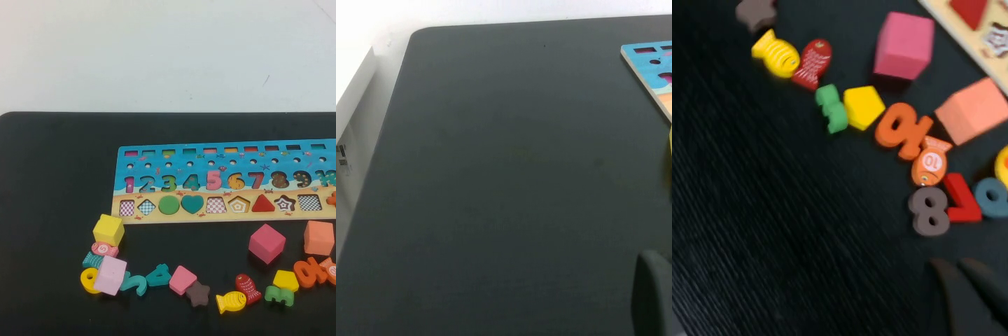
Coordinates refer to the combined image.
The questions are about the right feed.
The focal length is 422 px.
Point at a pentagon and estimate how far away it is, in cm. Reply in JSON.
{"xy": [864, 106], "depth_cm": 34.4}
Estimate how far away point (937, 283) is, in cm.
10.0
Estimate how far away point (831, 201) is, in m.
0.33
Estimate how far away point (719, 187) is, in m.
0.33
